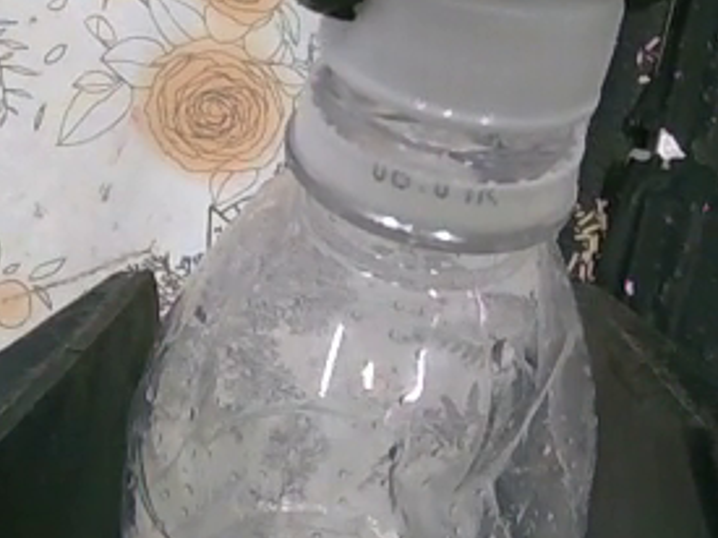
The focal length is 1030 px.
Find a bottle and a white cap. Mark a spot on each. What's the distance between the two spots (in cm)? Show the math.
Bottle: pixel (364, 445), depth ≈ 10.7 cm
White cap: pixel (484, 24), depth ≈ 9.3 cm
Offset in the image plane ≈ 4.3 cm
Depth offset = 10.7 - 9.3 = 1.4 cm
Straight-line distance = √(offset in the image plane² + depth offset²) = √(4.3² + 1.4²) = 4.5 cm
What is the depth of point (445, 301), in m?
0.107
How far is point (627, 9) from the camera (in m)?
0.105
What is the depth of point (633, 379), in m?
0.111
